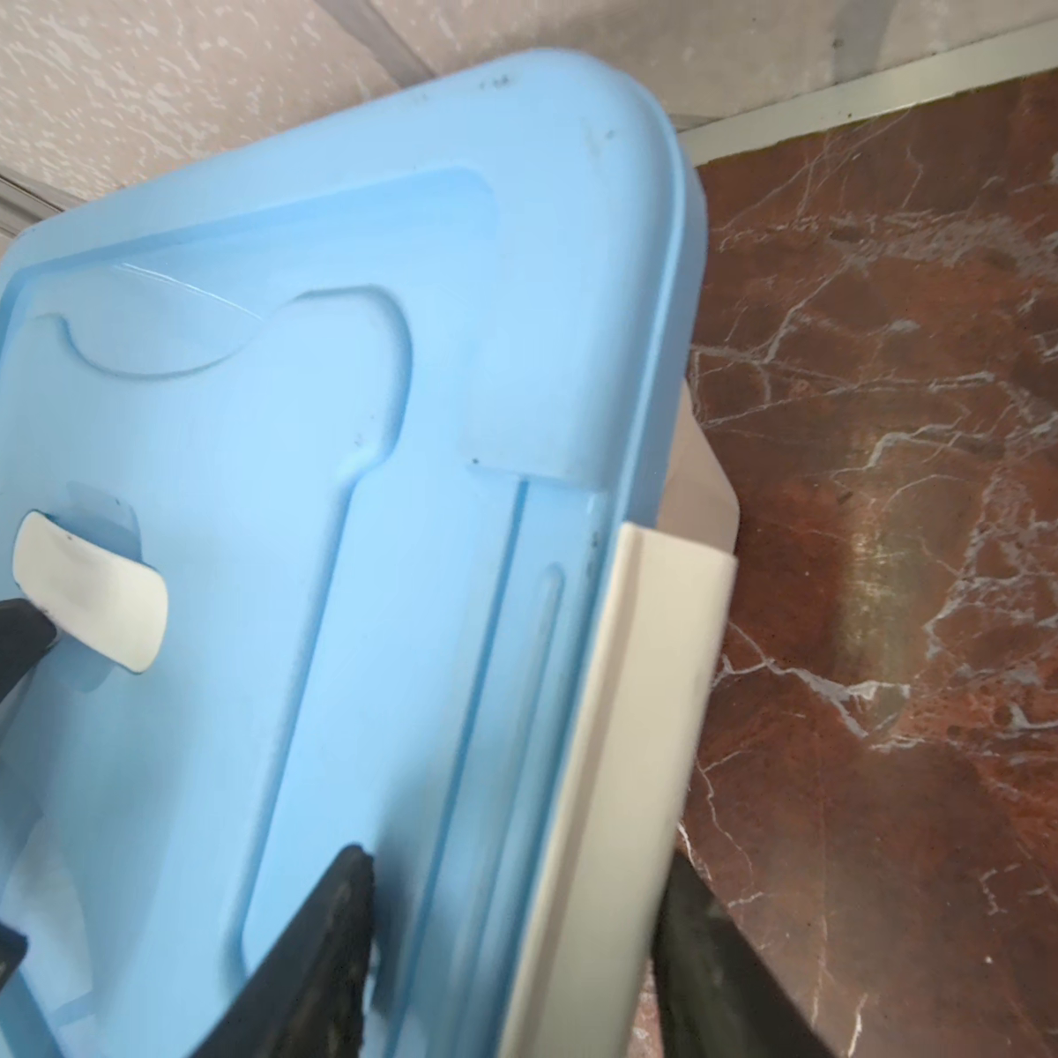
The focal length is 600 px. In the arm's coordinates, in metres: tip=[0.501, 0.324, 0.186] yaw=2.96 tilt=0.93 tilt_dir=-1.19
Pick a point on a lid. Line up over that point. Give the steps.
Lid: at (327, 365)
Going straight down, the gripper lands at: (495, 874)
Error right in the picture ≈ -0.032 m
Error up in the picture ≈ 0.089 m
Picture right, in the arm's axes = (cos(yaw), sin(yaw)) = (cos(2.96), sin(2.96)) = (-0.984, 0.181)
Picture up, in the arm's axes = (-sin(yaw), cos(yaw)) = (-0.181, -0.984)
Move = error right × picture right + error up × picture up = -0.032 × (-0.984, 0.181) + 0.089 × (-0.181, -0.984) = (0.015, -0.093) m
Goal = tip + move = (0.501, 0.324) + (0.015, -0.093) = (0.516, 0.231) m
Distance to move = √(0.015² + (-0.093)²) = 0.094 m
Lined up to begin with (within 0.02 m)? 0.094 ≥ 0.02, so no
